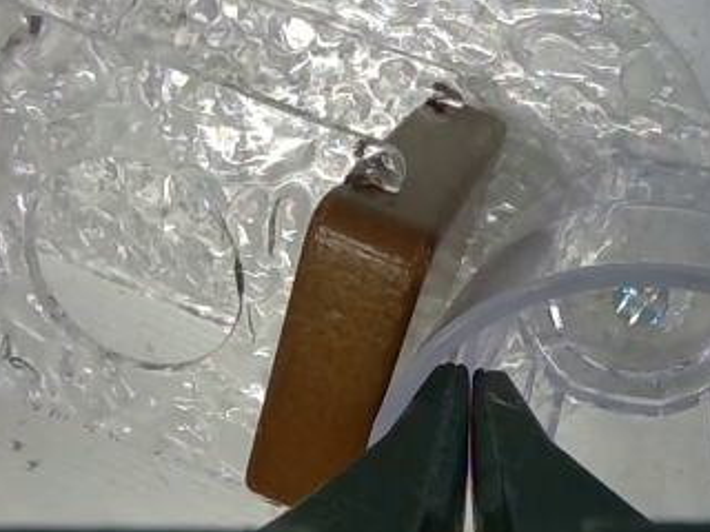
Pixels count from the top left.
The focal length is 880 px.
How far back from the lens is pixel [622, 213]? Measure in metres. 0.184 m.
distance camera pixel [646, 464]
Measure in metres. Roughly 0.218 m.
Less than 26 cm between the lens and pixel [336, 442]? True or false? True.
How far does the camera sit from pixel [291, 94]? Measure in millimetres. Looks like 209 mm.
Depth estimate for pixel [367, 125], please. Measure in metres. Estimated at 0.206 m.
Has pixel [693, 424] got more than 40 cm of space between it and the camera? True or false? False.
